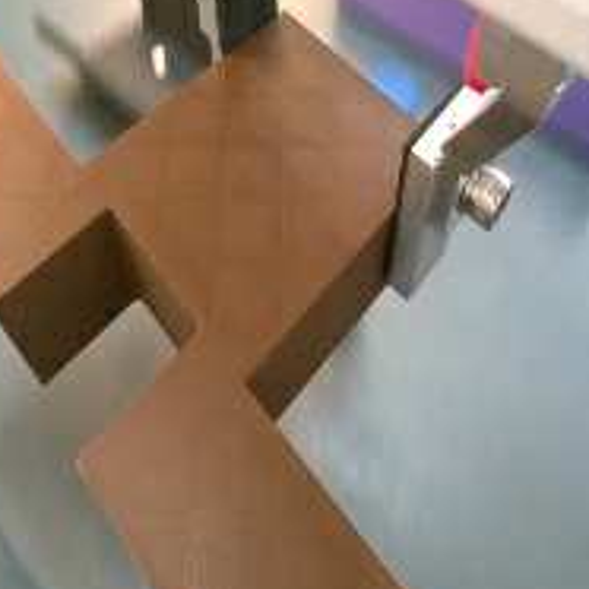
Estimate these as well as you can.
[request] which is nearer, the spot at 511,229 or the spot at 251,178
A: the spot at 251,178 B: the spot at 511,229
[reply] A
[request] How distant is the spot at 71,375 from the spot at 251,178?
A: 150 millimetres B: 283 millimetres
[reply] A
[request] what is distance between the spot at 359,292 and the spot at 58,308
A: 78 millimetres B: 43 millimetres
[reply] A
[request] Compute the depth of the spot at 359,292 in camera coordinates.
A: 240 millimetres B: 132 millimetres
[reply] B
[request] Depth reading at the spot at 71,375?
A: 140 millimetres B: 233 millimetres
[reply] B
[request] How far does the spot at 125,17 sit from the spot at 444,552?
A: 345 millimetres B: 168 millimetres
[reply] A
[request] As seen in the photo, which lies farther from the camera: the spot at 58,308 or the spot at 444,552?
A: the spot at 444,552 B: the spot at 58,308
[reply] A
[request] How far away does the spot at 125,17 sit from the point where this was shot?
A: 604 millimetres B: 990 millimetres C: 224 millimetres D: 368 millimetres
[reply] D
